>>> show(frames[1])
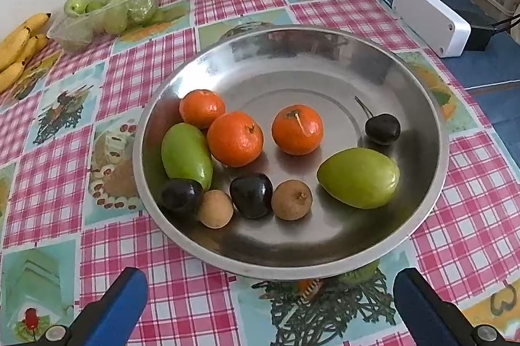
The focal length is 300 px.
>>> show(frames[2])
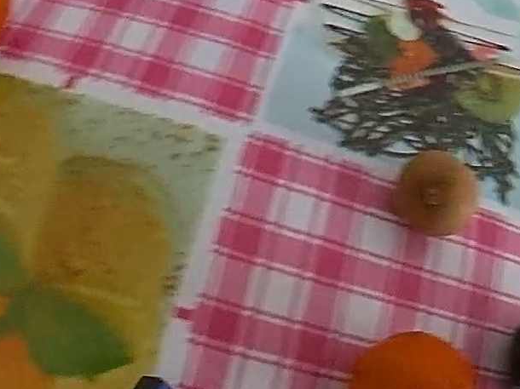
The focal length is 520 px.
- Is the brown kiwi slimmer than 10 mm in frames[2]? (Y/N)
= N
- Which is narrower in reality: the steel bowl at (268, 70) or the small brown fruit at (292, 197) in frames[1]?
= small brown fruit
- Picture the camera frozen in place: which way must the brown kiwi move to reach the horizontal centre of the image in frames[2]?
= left
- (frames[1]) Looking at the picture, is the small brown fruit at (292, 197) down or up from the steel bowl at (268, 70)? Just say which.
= down
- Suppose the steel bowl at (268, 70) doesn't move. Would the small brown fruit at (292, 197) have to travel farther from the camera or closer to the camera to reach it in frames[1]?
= farther
